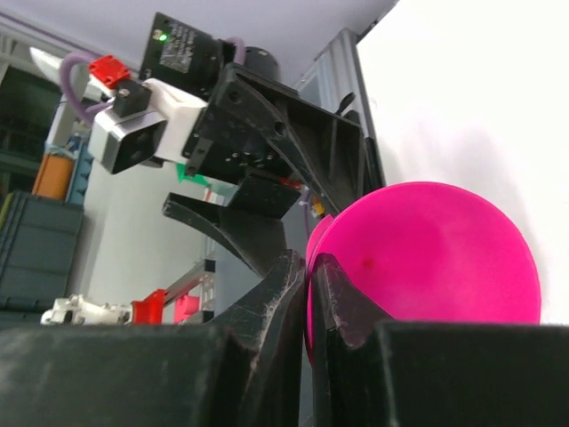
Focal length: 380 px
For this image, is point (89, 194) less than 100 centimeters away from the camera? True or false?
false
